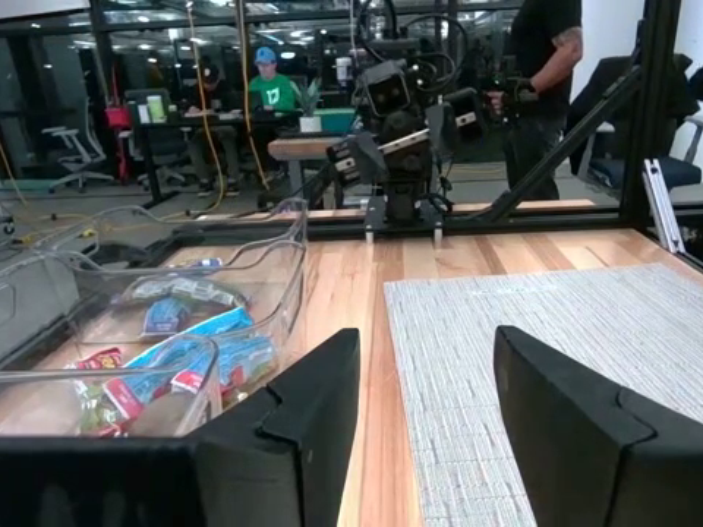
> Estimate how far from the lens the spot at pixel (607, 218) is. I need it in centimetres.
Estimated at 72.0 centimetres.
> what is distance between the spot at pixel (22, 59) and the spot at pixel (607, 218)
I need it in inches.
180.7 inches or so.
